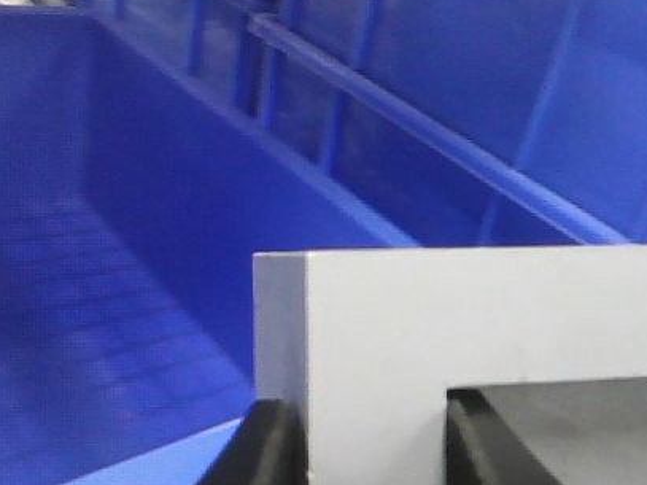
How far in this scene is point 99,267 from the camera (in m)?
0.63

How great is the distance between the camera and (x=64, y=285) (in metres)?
0.60

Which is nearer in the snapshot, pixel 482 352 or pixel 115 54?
pixel 482 352

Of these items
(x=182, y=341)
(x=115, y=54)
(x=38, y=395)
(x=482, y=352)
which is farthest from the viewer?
(x=115, y=54)

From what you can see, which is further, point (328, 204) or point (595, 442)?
point (328, 204)

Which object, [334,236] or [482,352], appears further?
[334,236]

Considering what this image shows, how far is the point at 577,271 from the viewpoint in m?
0.12

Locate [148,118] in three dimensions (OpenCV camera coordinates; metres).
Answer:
(-0.131, -0.093, 0.595)

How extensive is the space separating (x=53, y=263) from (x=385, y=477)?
555 mm

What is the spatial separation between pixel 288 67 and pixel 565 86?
29.5cm

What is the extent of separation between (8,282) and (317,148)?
0.941ft

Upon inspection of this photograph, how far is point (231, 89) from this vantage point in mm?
834

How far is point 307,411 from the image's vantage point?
0.11 metres

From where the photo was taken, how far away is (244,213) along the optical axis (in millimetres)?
520

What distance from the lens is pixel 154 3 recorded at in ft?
3.10

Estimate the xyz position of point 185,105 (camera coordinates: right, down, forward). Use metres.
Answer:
(-0.097, -0.096, 0.553)

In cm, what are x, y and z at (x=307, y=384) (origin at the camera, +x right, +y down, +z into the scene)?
(-0.2, 2.0, 11.2)

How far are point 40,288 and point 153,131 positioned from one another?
5.65 inches

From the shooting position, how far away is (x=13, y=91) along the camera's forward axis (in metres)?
0.63

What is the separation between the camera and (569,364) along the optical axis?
11.7cm

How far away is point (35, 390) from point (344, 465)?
432mm

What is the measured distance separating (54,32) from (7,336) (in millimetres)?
245

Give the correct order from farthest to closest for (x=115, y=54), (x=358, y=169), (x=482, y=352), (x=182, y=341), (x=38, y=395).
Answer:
(x=358, y=169)
(x=115, y=54)
(x=182, y=341)
(x=38, y=395)
(x=482, y=352)
